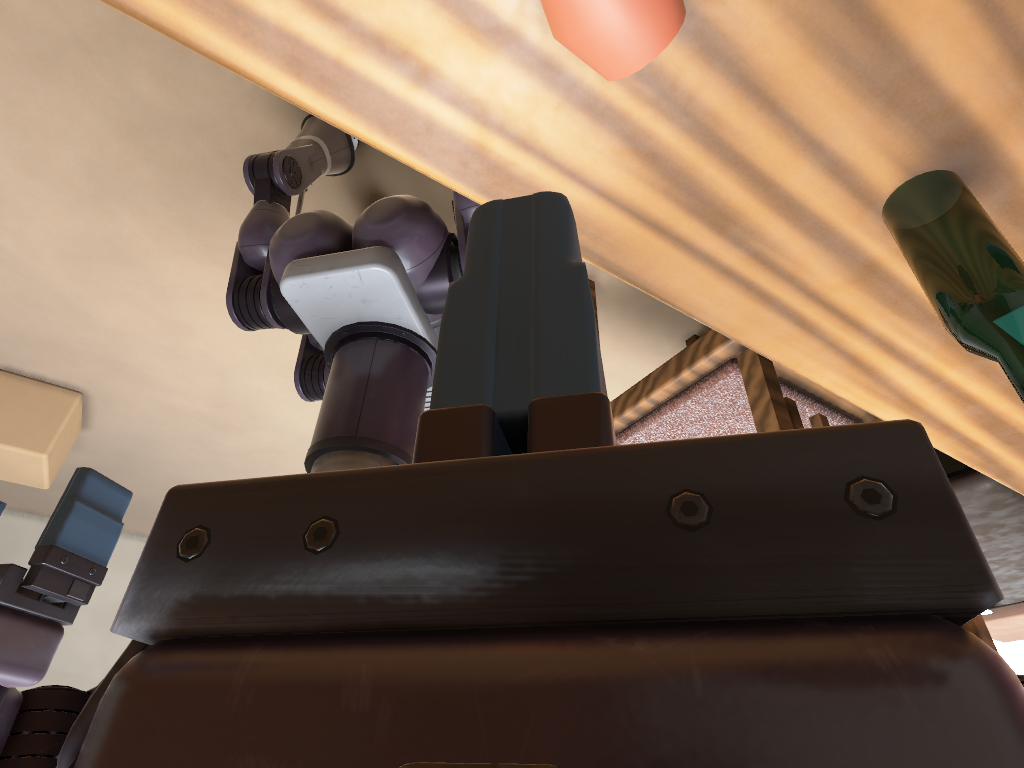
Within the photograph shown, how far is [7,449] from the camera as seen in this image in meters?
1.935

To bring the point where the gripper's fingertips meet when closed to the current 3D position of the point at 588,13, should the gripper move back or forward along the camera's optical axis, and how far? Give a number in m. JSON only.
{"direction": "forward", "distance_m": 0.190}

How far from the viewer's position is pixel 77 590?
333 mm

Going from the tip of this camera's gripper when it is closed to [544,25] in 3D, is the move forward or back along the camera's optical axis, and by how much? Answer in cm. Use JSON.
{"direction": "forward", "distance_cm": 26.4}

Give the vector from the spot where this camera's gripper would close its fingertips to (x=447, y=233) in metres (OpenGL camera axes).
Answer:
(-0.108, 0.212, -0.783)

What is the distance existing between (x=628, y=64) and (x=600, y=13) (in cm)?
3.8

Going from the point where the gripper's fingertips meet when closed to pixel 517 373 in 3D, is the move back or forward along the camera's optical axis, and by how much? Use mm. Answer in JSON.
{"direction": "back", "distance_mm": 41}

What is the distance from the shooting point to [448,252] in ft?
2.925

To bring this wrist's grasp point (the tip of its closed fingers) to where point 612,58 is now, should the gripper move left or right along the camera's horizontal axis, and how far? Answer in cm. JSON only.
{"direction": "right", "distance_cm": 5.4}

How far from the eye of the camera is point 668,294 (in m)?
0.593

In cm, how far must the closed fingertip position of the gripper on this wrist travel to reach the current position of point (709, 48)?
36.8

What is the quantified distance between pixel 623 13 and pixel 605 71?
0.135 ft

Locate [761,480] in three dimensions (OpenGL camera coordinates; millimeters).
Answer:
(27, -10, -62)

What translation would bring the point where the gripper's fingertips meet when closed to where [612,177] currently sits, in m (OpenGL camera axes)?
(0.080, 0.148, -0.356)

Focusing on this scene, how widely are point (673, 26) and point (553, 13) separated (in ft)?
0.231

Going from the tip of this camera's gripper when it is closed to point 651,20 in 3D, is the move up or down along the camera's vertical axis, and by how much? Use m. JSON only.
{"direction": "up", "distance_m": 0.178}

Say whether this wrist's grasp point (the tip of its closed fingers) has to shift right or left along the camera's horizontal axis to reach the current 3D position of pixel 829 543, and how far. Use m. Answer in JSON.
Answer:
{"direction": "right", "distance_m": 0.026}

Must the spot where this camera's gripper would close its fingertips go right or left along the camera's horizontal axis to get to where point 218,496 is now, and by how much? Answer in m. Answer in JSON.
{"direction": "left", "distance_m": 0.044}

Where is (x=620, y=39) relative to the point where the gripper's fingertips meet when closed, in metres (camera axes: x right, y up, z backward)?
(0.057, 0.171, -0.200)

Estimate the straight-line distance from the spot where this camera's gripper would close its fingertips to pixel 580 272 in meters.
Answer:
0.034
